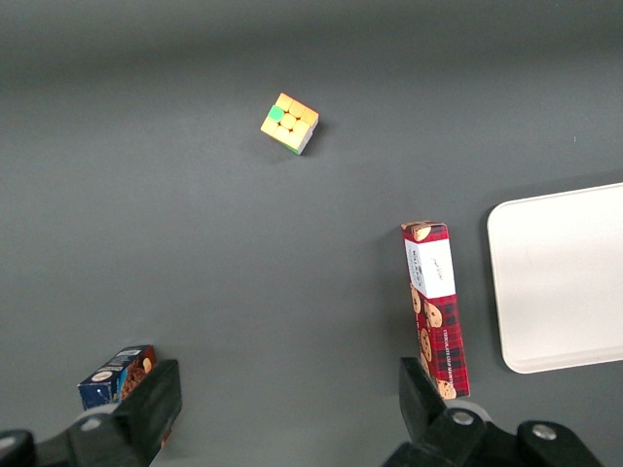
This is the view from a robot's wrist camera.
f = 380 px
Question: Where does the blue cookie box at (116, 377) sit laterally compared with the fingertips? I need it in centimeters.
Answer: Should be 25.1 cm left.

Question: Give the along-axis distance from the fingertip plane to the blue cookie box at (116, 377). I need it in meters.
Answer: Around 0.313 m to go.

